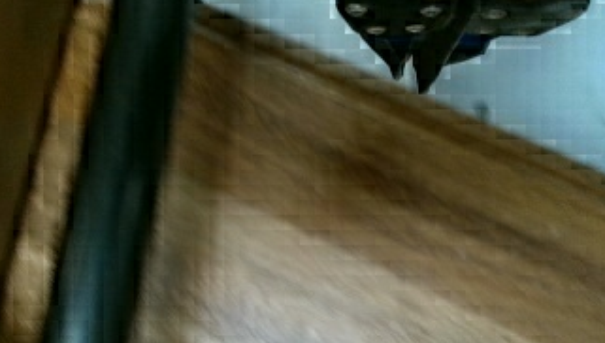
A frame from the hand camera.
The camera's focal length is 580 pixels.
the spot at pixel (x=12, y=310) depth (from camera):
190 millimetres
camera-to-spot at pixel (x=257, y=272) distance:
195 millimetres
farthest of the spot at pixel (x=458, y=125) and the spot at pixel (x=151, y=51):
the spot at pixel (x=458, y=125)
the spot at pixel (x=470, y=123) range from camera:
210 millimetres
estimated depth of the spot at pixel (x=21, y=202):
197 millimetres
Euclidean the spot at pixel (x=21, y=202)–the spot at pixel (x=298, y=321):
102 millimetres
